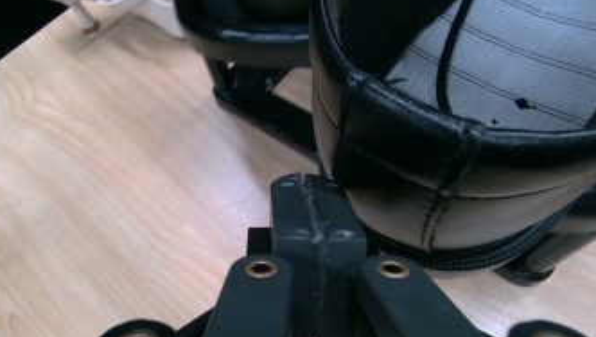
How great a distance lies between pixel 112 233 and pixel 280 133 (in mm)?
147

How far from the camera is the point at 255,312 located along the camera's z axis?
0.060m

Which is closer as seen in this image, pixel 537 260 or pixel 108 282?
pixel 537 260

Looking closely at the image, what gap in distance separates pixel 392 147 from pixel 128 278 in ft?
0.793

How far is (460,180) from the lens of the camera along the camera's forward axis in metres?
0.076

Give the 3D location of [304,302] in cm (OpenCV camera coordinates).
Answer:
(0.1, 2.8, 8.1)

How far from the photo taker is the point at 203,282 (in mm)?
255

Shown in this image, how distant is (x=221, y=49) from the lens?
0.215 meters

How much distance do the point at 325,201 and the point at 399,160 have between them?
0.86 inches

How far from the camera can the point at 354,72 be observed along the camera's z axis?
0.260 ft

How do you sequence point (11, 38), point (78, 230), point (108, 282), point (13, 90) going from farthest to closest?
1. point (11, 38)
2. point (13, 90)
3. point (78, 230)
4. point (108, 282)

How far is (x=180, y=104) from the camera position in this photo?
337 mm

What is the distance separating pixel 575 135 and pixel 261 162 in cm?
23.9

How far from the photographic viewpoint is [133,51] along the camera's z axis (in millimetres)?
381

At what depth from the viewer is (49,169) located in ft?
1.047

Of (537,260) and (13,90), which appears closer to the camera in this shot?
(537,260)

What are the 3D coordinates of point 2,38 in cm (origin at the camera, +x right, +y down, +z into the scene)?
(-36.4, -16.1, 46.2)

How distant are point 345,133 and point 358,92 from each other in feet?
0.039

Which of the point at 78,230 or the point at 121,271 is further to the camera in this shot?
the point at 78,230

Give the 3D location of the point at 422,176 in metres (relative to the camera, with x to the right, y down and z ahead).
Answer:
(0.025, 0.002, 0.080)

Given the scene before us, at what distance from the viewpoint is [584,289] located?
228 millimetres

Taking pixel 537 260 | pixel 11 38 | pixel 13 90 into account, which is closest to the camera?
pixel 537 260

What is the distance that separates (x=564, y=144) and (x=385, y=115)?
0.030 m
